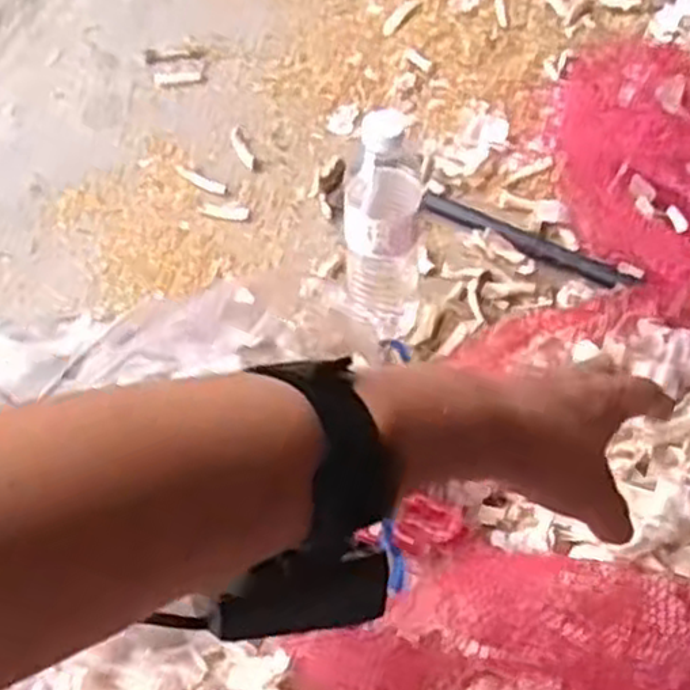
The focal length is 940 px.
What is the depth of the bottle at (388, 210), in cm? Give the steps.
Endpoints: (393, 109), (381, 340)
True span ≈ 19.1 cm
Span in pixels = √((393 − 381)² + (340 − 109)²) = 231 px
Depth = focal length × true span / span in pixels = 940 × 19.1 / 231 = 77.7 cm
